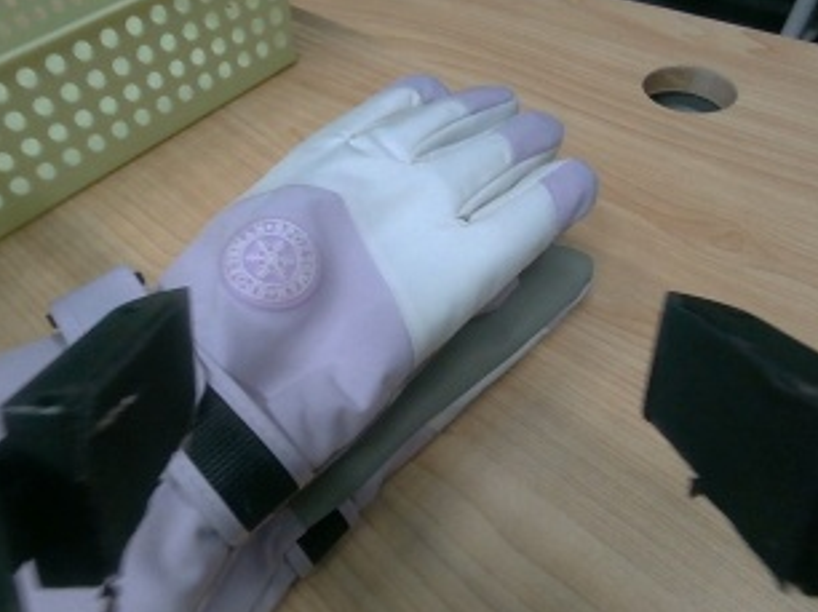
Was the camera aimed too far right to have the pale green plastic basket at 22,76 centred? yes
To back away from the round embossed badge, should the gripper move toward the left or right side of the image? right
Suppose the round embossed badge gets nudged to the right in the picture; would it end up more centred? yes
